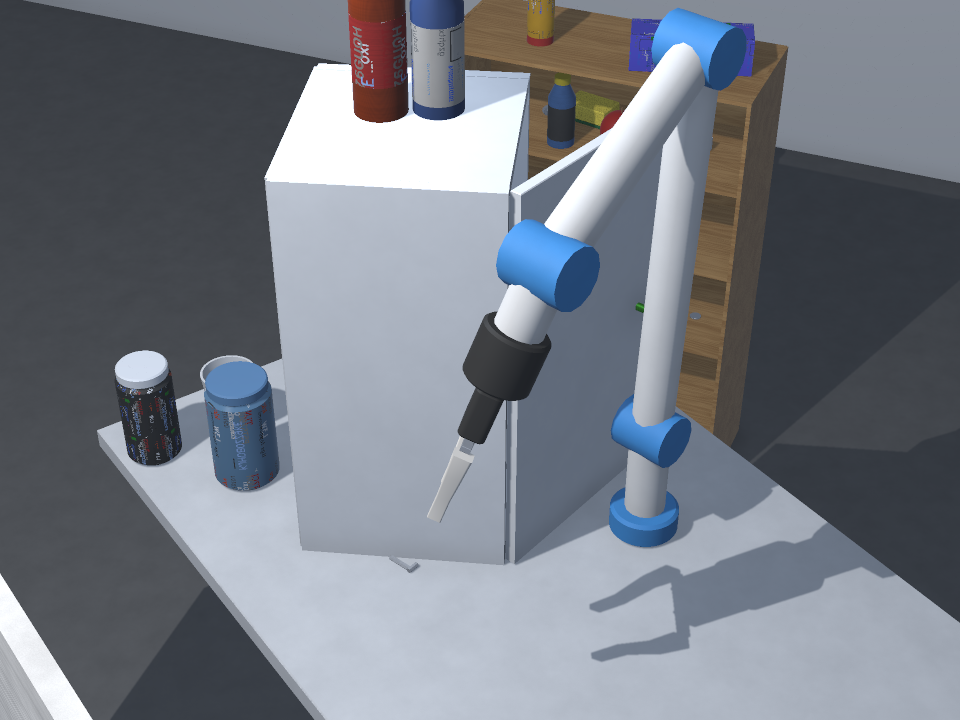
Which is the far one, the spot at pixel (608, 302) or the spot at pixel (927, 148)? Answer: The spot at pixel (927, 148) is more distant.
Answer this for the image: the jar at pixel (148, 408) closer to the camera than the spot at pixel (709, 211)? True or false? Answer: True
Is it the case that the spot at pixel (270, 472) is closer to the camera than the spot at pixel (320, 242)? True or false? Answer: False
